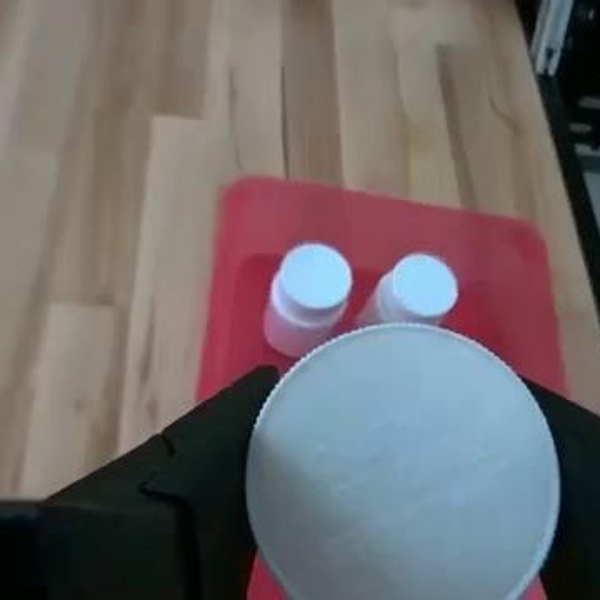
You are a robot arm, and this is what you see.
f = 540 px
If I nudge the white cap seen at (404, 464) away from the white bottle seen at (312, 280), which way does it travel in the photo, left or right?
right

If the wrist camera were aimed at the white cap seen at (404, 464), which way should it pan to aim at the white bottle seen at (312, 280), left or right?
left

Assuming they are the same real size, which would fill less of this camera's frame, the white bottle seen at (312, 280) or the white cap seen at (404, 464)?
the white bottle

